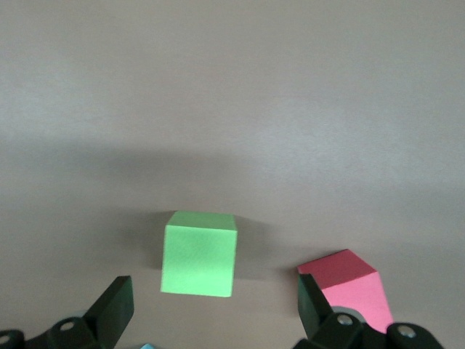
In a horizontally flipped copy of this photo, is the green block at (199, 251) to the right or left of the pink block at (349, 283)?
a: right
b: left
a
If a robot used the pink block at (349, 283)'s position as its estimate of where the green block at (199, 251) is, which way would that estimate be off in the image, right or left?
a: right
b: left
a
